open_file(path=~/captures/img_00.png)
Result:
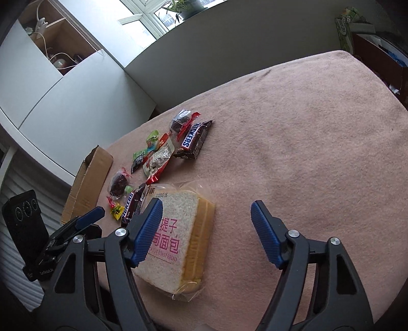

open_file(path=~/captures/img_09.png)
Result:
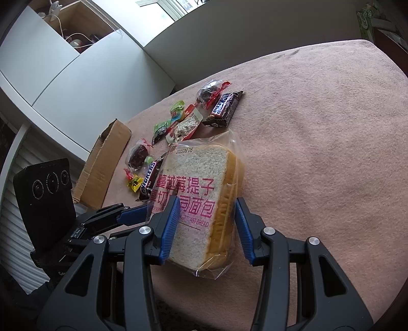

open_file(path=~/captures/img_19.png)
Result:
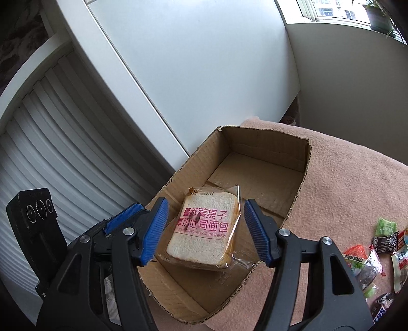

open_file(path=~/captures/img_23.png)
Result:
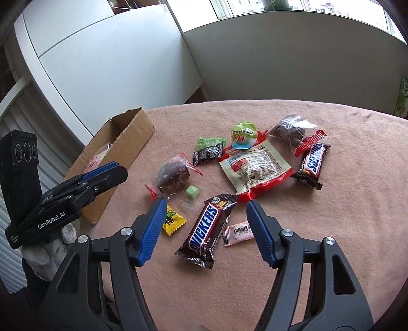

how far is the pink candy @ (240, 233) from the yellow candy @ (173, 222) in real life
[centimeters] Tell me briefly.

~8.1 cm

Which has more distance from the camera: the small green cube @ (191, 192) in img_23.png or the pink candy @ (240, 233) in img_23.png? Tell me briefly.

the small green cube

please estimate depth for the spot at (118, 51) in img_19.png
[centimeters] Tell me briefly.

16.0 cm.

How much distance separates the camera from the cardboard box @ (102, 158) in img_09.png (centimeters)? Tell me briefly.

Maybe 33.6 cm.

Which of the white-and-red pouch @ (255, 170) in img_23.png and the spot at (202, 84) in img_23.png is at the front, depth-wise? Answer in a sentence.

That would be the white-and-red pouch @ (255, 170) in img_23.png.

